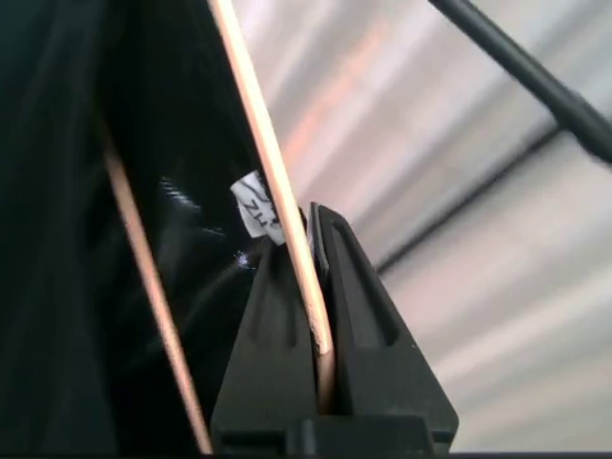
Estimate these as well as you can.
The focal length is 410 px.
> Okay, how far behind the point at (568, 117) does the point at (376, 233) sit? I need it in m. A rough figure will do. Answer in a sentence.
Measured from the camera, the point at (376, 233) sits behind the point at (568, 117) by 0.75 m.
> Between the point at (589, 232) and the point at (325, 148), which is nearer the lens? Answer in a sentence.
Between the point at (325, 148) and the point at (589, 232), the lens is nearest to the point at (589, 232).
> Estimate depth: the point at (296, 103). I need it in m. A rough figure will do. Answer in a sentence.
The point at (296, 103) is at a depth of 1.17 m.
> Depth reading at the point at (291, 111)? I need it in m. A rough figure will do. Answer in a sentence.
From where the picture was taken, the point at (291, 111) is about 1.18 m away.
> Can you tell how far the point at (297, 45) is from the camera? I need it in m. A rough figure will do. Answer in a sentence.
The point at (297, 45) is at a depth of 1.09 m.
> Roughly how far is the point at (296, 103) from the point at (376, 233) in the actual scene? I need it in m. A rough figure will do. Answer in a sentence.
The estimated distance from the point at (376, 233) to the point at (296, 103) is 0.44 m.
